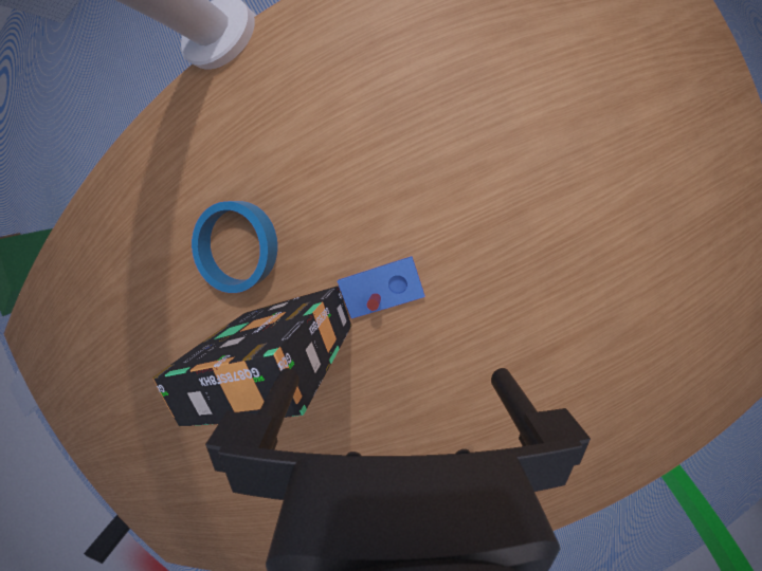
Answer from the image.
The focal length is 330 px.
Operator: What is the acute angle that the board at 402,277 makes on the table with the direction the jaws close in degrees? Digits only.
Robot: 20
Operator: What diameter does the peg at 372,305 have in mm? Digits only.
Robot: 11
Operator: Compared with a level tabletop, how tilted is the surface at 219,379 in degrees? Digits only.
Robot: 0
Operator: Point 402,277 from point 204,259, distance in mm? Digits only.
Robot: 209
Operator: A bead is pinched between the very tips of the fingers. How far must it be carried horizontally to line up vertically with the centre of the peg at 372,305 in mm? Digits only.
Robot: 30
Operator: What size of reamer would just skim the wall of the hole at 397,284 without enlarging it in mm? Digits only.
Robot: 18
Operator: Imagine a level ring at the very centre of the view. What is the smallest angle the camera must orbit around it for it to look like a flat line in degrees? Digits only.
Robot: 74
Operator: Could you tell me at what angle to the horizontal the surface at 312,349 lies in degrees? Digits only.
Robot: 90
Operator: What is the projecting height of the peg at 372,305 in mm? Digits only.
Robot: 20
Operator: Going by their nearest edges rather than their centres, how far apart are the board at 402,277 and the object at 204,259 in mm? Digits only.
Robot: 69
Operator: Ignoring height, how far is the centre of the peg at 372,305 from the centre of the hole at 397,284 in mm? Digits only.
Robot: 25
